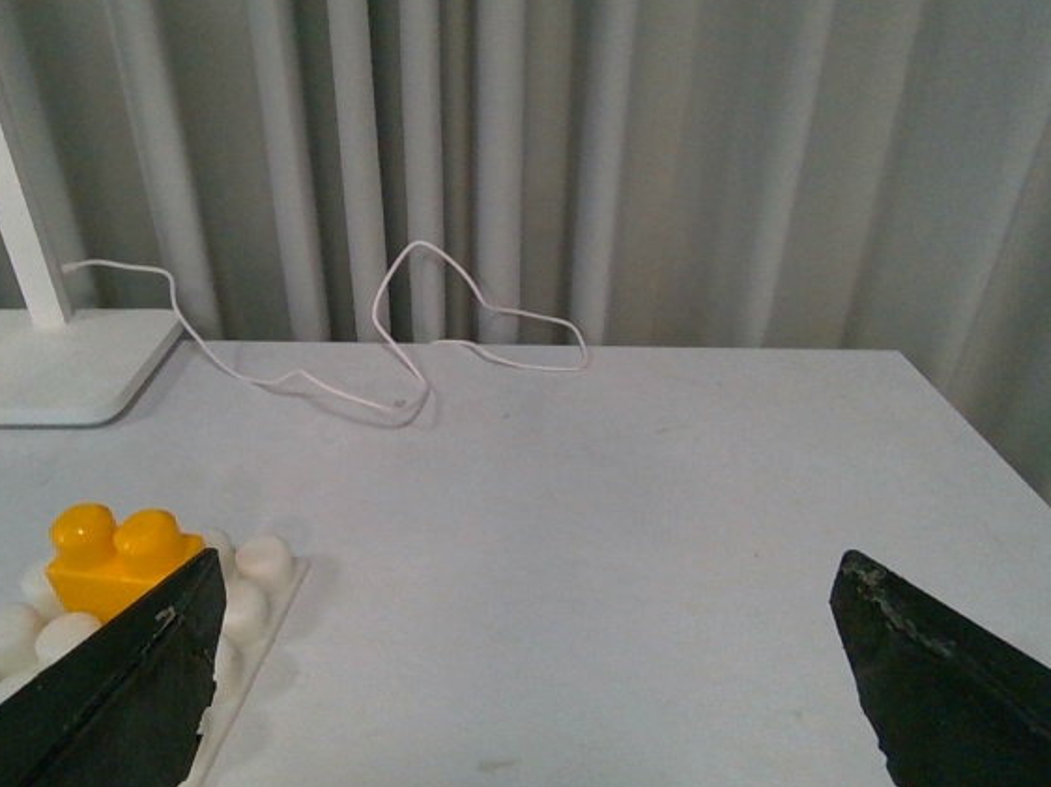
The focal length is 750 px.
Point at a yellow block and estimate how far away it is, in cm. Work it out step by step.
Position in the image: (105, 565)
Edge pixels: (56, 590), (158, 511)
Span in the image = √((158 − 56)² + (590 − 511)²) = 129 px
True span ≈ 5.5 cm
Distance = focal length × true span / span in the image = 750 × 5.5 / 129 = 32.0 cm
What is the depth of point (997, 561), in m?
0.38
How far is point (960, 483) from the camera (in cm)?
43.5
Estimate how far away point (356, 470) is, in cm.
45.3
